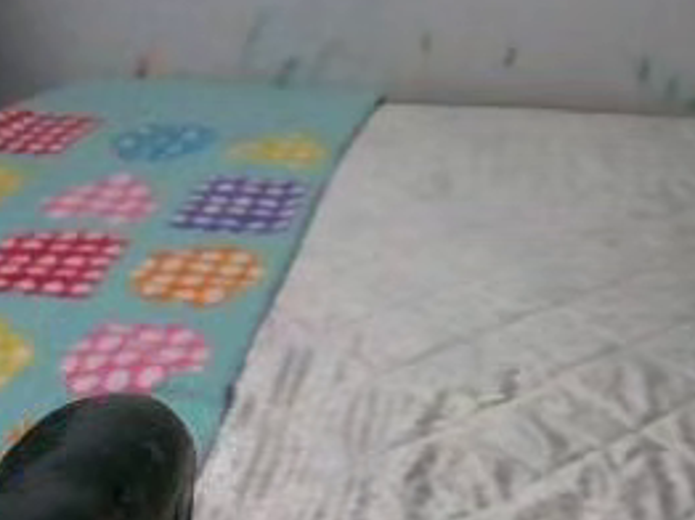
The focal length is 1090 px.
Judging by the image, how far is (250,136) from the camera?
54.83 inches

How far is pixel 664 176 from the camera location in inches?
50.04

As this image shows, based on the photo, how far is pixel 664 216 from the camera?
1.166 m

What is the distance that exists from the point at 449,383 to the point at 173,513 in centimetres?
79.0

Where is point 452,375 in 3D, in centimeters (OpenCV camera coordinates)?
(8.7, 9.6, 88.5)

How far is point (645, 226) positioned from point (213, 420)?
1.760ft

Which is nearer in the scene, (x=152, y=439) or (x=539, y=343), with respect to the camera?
(x=152, y=439)

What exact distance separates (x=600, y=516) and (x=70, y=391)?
43.7 centimetres

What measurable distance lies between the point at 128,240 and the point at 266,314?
213 millimetres

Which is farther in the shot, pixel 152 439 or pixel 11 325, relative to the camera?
pixel 11 325

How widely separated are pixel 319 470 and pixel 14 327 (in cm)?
35.6

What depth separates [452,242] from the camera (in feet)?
3.665

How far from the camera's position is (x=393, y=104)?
1.514m

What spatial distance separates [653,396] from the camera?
33.10 inches

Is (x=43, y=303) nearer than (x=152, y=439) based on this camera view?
No

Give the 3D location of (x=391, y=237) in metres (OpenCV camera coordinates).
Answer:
(0.047, -0.021, 1.135)

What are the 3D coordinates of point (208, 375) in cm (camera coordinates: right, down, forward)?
(-11.3, 9.7, 90.0)

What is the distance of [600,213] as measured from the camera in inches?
46.36

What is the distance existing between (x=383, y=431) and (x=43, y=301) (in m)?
0.378

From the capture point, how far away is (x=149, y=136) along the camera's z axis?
1.390 meters

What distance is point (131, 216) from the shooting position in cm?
118.7

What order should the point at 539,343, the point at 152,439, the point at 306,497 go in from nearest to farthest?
the point at 152,439 < the point at 306,497 < the point at 539,343

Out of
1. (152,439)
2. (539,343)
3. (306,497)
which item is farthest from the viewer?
(539,343)
